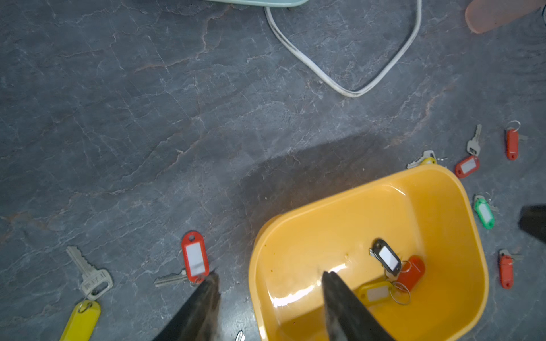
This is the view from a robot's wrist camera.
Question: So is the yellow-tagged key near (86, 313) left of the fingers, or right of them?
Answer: left

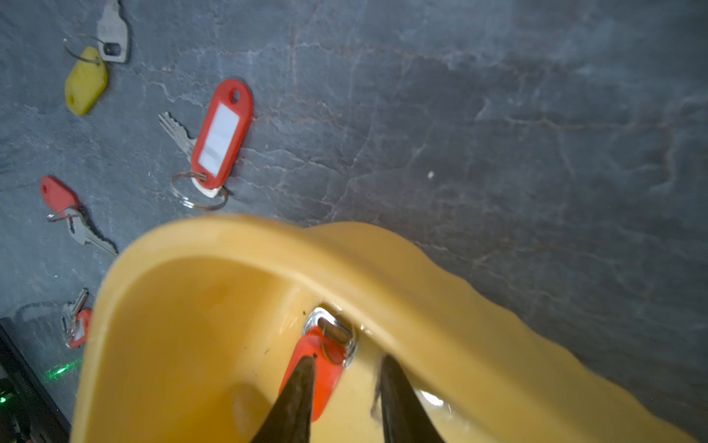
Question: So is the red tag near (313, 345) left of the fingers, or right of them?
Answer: left

